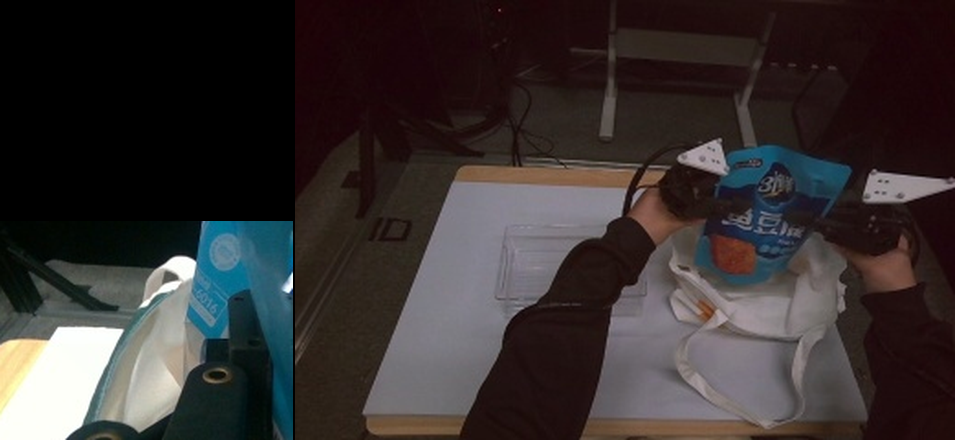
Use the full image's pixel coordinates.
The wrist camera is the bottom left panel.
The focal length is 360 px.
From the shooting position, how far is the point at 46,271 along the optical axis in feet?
4.668

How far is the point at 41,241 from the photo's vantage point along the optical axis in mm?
1504

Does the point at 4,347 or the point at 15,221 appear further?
the point at 15,221

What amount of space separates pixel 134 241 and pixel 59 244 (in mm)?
320

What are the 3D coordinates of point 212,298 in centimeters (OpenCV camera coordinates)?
(3.0, -1.4, 15.8)

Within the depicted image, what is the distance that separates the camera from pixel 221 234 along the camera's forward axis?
0.142 m

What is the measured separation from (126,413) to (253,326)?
0.233m

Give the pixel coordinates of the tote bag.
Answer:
(149, 357)

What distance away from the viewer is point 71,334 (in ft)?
1.641

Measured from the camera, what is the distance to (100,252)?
1.455 metres

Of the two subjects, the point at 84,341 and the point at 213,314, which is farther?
the point at 84,341

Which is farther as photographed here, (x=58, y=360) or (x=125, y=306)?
(x=125, y=306)

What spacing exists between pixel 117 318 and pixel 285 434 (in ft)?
4.443

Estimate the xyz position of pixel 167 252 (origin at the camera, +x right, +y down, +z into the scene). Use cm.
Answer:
(8.2, -29.3, 134.0)

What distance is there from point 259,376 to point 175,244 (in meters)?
1.268

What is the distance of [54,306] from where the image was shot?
5.060 feet

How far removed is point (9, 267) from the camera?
1403mm

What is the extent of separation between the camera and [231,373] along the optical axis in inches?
2.88
